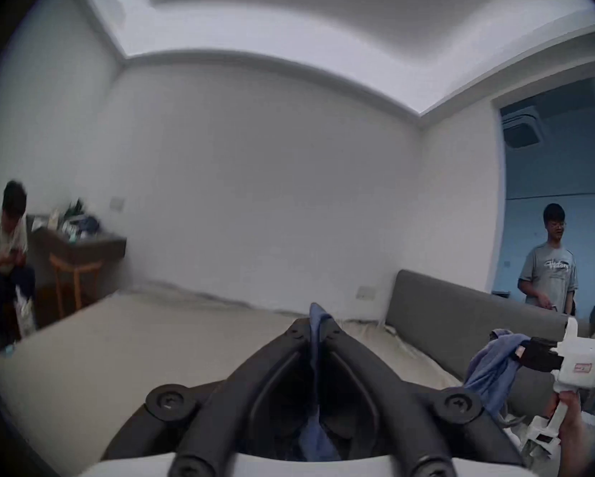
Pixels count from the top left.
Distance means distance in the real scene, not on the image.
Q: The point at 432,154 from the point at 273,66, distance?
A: 1.56 metres.
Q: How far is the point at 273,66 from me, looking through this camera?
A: 1.28 metres.
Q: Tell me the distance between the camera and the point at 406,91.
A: 1.29 metres.
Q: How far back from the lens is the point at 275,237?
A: 1.47 metres.
